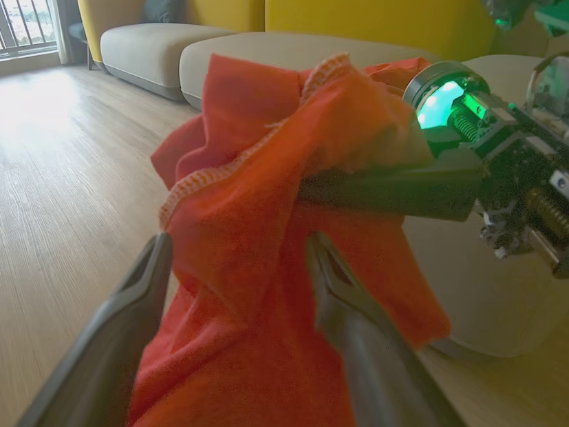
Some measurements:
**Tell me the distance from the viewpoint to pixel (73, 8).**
290cm

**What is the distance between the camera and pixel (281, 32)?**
163cm

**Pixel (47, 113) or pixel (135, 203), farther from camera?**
pixel (47, 113)

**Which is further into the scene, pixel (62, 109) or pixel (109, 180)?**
pixel (62, 109)

